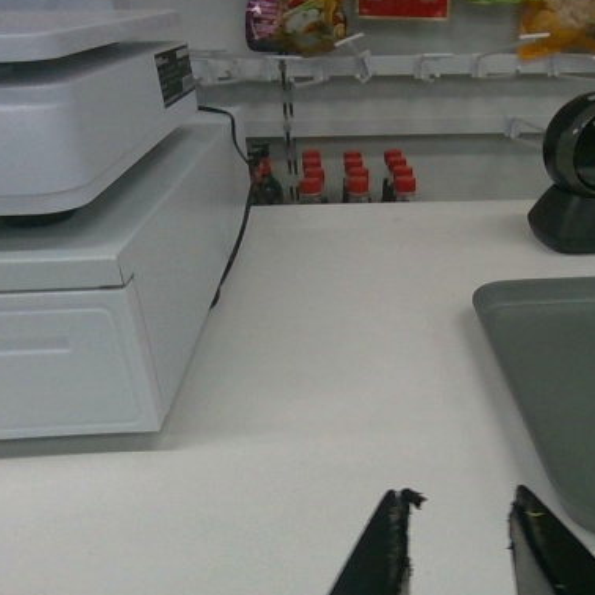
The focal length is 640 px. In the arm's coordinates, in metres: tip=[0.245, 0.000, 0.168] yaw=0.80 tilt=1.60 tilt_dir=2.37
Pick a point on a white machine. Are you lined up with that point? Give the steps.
White machine: at (38, 230)
Spot straight below the gripper: below the image
Offset right in the image ~ -0.178 m
Offset up in the image ~ 0.225 m
Image right, in the arm's axes = (cos(yaw), sin(yaw)) = (cos(0.80), sin(0.80)) = (0.697, 0.717)
Image up, in the arm's axes = (-sin(yaw), cos(yaw)) = (-0.717, 0.697)
Move = offset right * image right + offset up * image up = -0.178 * (0.697, 0.717) + 0.225 * (-0.717, 0.697) = (-0.285, 0.029) m
Goal = tip + move = (0.245, 0.000) + (-0.285, 0.029) = (-0.040, 0.029) m
Length of the move = sqrt((-0.285)**2 + 0.029**2) = 0.286 m
Lined up (within 0.02 m)? 0.286 >= 0.02, so no
